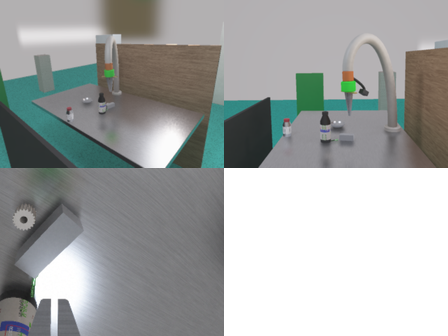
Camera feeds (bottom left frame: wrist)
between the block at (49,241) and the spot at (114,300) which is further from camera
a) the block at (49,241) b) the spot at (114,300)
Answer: b)
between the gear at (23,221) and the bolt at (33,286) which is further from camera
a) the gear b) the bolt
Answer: b)
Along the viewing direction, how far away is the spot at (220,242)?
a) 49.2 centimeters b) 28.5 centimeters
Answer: b)
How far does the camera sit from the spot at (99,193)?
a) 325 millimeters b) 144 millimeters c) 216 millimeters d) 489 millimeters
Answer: c)
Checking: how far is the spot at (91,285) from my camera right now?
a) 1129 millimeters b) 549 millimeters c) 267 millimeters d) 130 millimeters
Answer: c)
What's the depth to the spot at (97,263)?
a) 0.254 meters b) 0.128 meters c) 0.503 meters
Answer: a)
